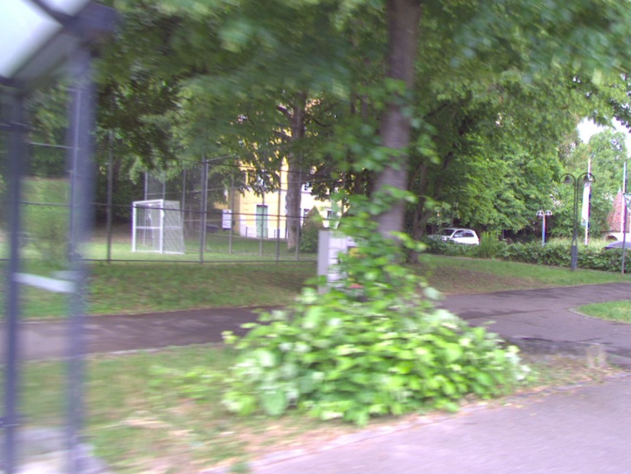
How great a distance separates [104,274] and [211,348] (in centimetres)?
590

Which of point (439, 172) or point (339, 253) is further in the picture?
point (439, 172)

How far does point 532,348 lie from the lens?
709 cm

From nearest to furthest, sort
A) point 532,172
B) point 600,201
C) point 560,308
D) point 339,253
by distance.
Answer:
point 339,253
point 560,308
point 532,172
point 600,201

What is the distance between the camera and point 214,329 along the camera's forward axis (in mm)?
8661

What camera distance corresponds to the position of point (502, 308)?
39.9ft

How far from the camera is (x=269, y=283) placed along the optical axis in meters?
13.4

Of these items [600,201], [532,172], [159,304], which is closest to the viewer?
[159,304]

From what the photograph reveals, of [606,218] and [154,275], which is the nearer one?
[154,275]

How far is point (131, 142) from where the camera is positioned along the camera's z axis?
47.7 ft

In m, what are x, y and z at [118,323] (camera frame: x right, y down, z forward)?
(-2.84, 1.21, 8.94)

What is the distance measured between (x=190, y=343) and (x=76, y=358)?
1.45 metres

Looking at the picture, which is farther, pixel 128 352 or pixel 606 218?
pixel 606 218

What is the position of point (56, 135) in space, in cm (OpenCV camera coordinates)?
(-549, -207, 1329)

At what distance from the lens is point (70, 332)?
8.04 metres

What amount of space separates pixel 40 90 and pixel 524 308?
10573 mm

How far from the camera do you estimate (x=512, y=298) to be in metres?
13.9

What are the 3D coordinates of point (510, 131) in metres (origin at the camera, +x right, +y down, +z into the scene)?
(4.25, -2.21, 12.91)

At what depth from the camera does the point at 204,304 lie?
436 inches

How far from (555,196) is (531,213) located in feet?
26.6

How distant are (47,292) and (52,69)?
8.13 metres

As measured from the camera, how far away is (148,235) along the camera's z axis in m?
26.6

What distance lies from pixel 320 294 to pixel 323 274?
1.27ft
